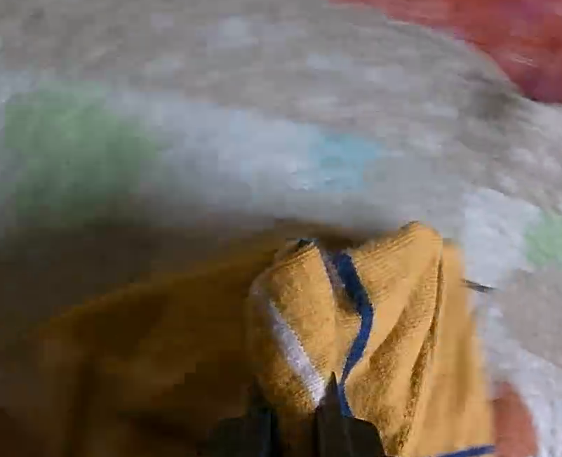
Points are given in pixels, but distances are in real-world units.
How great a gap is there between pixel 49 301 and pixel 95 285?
2.6 cm

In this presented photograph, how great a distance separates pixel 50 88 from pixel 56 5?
52mm

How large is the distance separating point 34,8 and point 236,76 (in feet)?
0.454

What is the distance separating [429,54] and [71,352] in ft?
0.948

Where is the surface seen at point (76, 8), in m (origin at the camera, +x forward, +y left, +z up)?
(0.213, 0.121, 0.133)

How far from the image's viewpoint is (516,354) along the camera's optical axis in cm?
30.7

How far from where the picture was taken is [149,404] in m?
0.170

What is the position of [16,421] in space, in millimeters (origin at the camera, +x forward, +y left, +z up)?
(159, 125, -86)

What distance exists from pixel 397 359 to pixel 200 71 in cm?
20.2

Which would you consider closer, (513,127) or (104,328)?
(104,328)

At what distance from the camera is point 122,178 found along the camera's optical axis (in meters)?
0.232

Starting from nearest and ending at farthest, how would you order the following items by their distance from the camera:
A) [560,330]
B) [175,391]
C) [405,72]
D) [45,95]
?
1. [175,391]
2. [45,95]
3. [405,72]
4. [560,330]

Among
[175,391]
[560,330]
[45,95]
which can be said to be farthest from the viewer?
[560,330]

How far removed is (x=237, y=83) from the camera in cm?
26.6

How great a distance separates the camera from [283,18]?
24.8 cm

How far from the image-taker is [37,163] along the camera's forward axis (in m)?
0.220

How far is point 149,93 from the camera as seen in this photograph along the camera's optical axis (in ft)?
0.815

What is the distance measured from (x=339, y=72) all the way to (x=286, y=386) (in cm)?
23.3

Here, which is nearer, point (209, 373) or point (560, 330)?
point (209, 373)

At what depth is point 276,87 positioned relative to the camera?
0.899ft

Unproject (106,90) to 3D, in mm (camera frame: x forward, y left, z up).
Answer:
(239, 106, 85)

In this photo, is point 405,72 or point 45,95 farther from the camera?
point 405,72

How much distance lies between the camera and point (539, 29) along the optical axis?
0.257 metres
